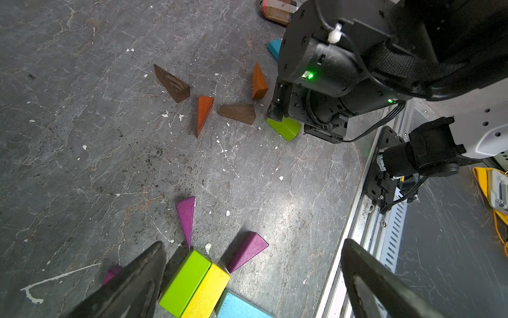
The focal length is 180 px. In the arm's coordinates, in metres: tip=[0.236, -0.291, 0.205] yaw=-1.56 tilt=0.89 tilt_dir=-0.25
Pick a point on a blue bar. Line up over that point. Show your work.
Blue bar: pixel (238, 307)
Spot straight below the gripper: (215, 237)
Offset right in the picture ≈ 0.035 m
Offset up in the picture ≈ -0.079 m
Picture right, in the arm's axes = (cos(yaw), sin(yaw)) = (cos(-1.56), sin(-1.56)) = (0.011, -1.000)
Picture up, in the arm's axes = (-sin(yaw), cos(yaw)) = (1.000, 0.011)
Move = offset right × picture right + offset up × picture up = 0.035 × (0.011, -1.000) + (-0.079) × (1.000, 0.011) = (-0.079, -0.036) m
Goal = tip + move = (0.236, -0.291) + (-0.079, -0.036) = (0.157, -0.327) m
Length of the move = √((-0.079)² + (-0.036)²) = 0.087 m
Lined up before moving (within 0.02 m)? 0.087 ≥ 0.02, so no
